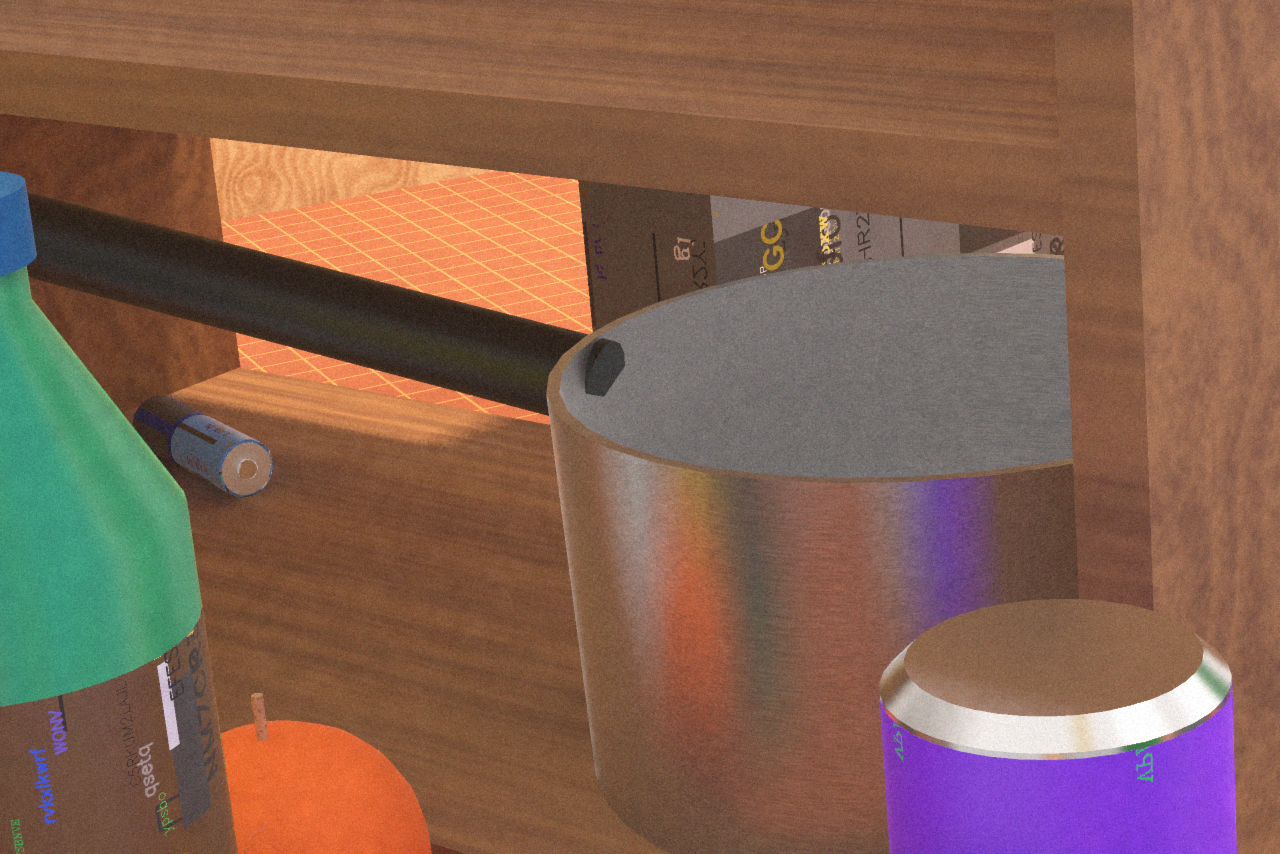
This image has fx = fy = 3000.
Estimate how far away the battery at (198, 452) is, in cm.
94.7
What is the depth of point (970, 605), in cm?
61.1
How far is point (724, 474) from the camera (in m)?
0.616
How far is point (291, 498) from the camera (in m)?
0.916
